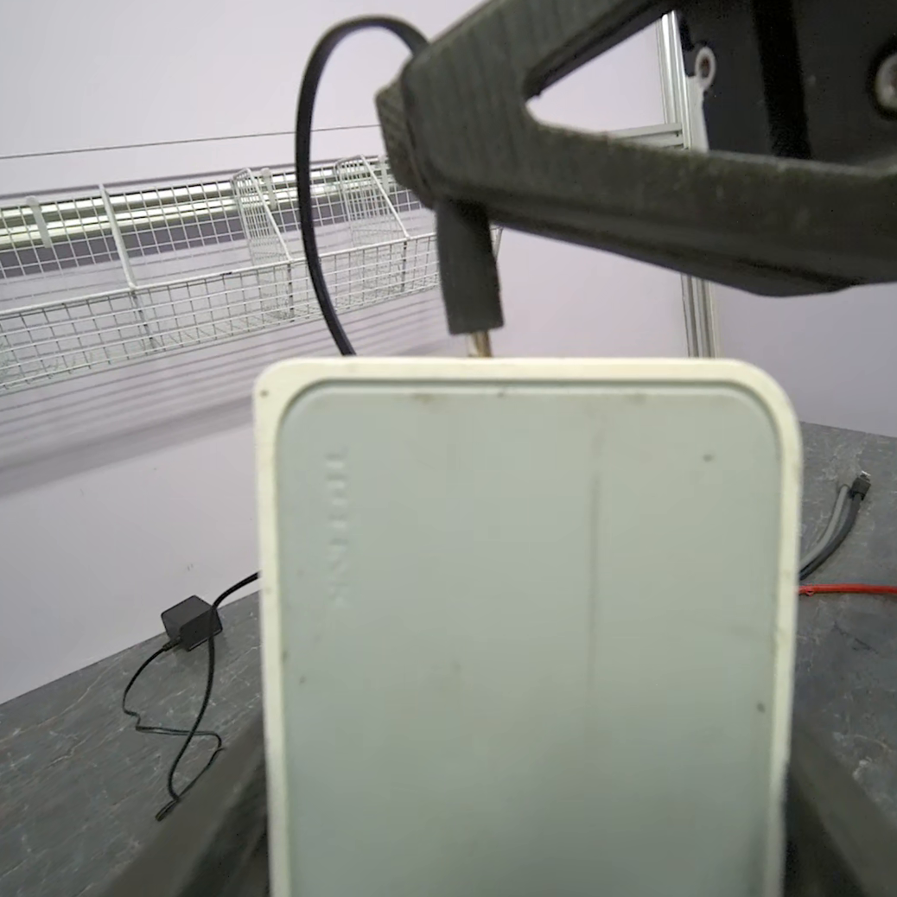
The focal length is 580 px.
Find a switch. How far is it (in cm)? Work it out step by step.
Pixel: (524, 634)
Opposite edges: (261, 642), (795, 642)
Span in pixels = 795 − 261 = 534 px
True span ≈ 6.5 cm
Distance from the camera = focal length × true span ÷ span in pixels = 580 × 6.5 ÷ 534 = 7.1 cm
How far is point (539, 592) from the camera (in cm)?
7.1
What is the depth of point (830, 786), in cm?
7.2
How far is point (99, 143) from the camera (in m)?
0.53
